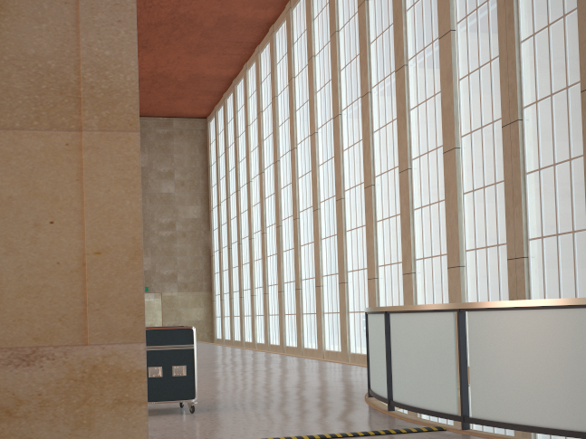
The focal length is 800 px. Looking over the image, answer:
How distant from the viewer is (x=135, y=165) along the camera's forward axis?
7.85m

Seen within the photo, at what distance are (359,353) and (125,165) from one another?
990 inches

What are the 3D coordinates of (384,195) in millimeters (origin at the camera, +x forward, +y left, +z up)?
(29646, -3324, 836)

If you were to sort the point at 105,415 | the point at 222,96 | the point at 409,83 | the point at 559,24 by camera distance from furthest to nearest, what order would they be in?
the point at 222,96 > the point at 409,83 > the point at 559,24 > the point at 105,415

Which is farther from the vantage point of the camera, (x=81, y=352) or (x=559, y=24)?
(x=559, y=24)

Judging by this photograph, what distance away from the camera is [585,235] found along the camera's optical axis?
18.5 metres

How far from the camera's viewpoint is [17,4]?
7759 millimetres

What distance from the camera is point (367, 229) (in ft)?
101

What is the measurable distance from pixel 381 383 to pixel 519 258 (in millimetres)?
8341

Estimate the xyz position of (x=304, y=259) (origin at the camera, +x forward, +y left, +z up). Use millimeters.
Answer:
(39009, -566, -1944)

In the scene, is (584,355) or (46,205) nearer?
(46,205)

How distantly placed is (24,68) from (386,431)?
21.7 ft

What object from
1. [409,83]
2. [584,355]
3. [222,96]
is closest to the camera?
[584,355]

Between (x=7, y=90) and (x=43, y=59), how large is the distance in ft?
1.51

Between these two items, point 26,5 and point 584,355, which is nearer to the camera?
point 26,5

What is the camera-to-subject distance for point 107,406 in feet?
24.5

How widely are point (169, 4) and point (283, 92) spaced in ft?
23.6

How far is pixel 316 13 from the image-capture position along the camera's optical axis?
37.5 metres

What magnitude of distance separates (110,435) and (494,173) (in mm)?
16763

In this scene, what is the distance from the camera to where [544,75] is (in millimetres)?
20178

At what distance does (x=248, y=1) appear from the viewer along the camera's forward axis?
41013mm

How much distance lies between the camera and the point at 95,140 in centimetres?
777

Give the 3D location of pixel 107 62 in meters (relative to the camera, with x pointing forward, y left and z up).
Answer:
(7.90, 1.81, 1.52)
